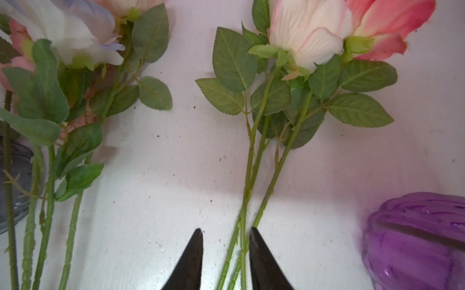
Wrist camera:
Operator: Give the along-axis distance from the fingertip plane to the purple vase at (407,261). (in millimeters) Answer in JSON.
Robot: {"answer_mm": 6}
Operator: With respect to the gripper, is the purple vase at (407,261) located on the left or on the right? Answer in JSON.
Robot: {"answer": "right"}
